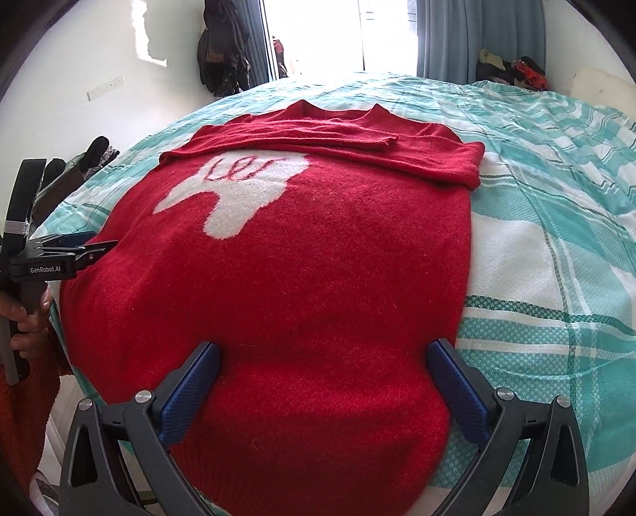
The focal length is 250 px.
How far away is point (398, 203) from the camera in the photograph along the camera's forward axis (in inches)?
5.62

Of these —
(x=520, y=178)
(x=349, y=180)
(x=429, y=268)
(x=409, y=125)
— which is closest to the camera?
(x=429, y=268)

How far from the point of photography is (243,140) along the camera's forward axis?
22.7cm

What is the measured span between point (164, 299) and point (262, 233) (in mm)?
62

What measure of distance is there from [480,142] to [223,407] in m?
0.347

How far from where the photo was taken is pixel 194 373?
0.075 m

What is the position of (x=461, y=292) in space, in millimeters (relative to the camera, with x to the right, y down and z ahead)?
(66, 9, 102)

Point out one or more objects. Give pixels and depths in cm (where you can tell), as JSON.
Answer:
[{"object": "bed", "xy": [557, 246]}, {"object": "red sweater", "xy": [301, 278], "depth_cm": 10.5}]

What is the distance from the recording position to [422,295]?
0.103 meters

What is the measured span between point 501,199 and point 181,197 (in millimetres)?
263

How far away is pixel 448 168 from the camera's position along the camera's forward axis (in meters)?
0.176

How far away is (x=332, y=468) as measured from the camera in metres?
0.063

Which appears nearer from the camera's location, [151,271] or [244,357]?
[244,357]

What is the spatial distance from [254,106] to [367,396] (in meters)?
0.605

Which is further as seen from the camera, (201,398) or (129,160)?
(129,160)

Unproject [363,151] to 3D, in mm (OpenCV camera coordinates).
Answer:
(38, -111, 201)

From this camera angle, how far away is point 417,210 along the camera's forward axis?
13.9 centimetres

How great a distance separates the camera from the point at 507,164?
0.688ft
